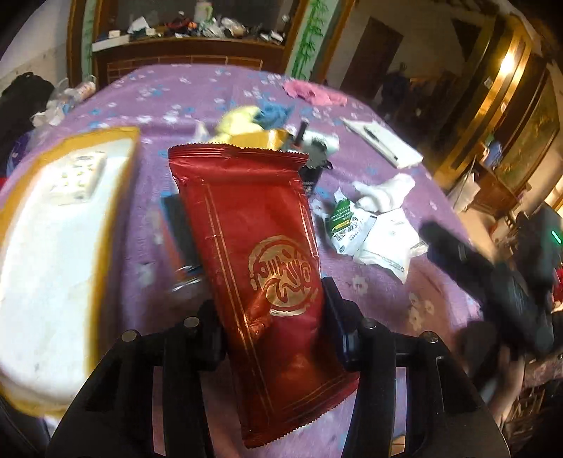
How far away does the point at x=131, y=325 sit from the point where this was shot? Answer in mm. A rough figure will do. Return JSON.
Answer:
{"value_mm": 118}
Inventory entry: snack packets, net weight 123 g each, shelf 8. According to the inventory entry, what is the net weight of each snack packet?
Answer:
Each snack packet has a net weight of 123 g.
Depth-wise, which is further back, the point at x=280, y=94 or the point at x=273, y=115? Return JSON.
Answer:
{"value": "point at x=280, y=94"}
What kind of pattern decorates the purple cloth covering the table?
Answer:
A floral pattern
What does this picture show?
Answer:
A shiny red packet is in front of a black gripper above a cluttered table with a patterned purple cloth.
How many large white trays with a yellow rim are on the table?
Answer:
One
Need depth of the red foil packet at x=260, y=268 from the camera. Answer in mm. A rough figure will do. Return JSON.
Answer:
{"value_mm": 95}
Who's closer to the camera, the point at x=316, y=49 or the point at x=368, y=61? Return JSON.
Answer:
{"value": "point at x=316, y=49"}
